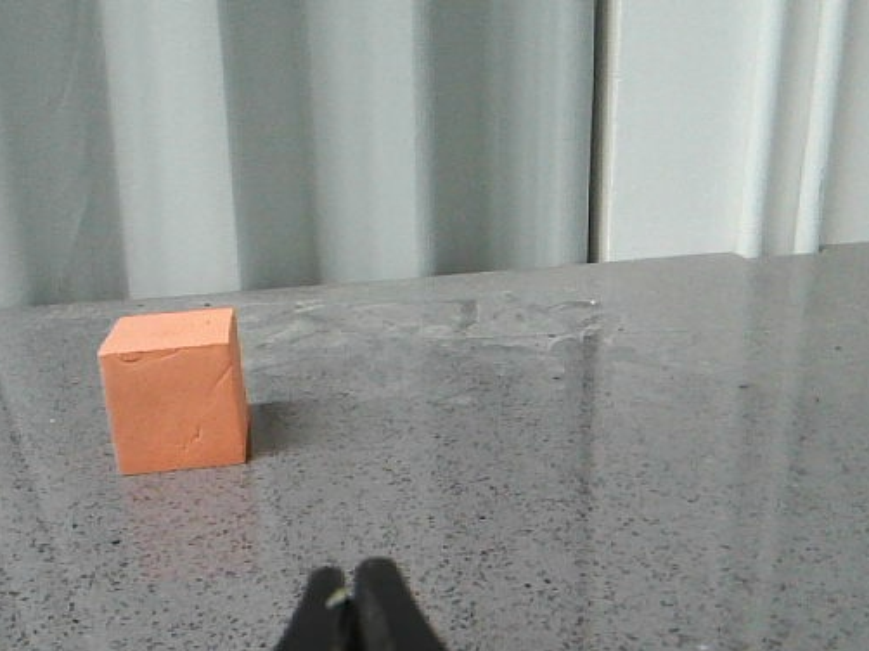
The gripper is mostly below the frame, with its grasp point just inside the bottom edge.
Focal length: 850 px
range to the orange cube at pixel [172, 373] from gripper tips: 29.0 centimetres
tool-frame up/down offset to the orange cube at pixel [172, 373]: down: 5.7 centimetres
